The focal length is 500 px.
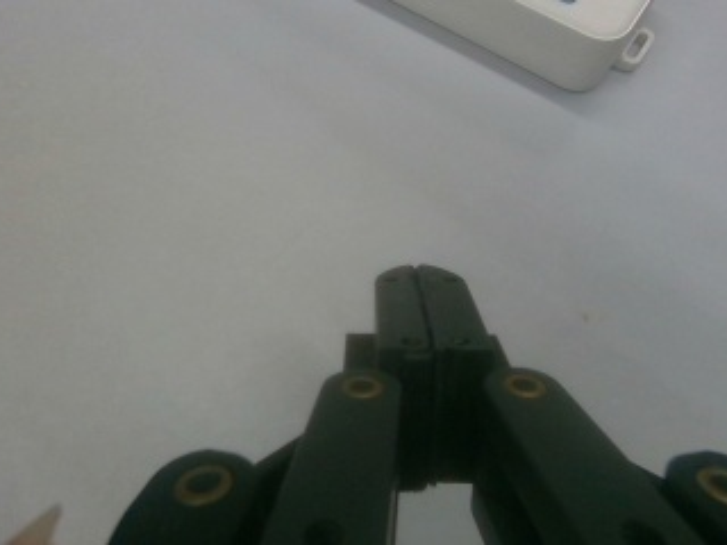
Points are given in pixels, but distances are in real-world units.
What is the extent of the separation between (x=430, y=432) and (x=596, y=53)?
16.4 cm

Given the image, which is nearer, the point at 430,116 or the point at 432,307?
the point at 432,307

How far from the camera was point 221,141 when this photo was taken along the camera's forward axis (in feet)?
0.631

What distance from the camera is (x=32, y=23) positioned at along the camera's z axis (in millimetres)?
213

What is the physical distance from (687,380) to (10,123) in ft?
0.871

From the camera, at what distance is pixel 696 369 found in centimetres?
16.1

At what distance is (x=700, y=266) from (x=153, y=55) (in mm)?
230

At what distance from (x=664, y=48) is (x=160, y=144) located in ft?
0.703

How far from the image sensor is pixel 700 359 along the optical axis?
0.162 meters

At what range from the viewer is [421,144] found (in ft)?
0.628

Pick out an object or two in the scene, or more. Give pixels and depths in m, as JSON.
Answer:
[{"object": "power strip", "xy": [560, 35], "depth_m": 0.181}]

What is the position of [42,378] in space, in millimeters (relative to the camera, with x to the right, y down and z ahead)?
(-104, 34, 161)

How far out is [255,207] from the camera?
0.598ft

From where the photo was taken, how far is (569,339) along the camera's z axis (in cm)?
16.4

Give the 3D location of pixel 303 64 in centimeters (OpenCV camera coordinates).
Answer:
(-2.5, -8.7, 20.6)

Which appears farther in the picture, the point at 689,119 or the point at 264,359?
the point at 689,119

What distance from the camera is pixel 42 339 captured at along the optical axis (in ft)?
0.542

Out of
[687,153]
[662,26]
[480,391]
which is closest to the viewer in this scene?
[480,391]
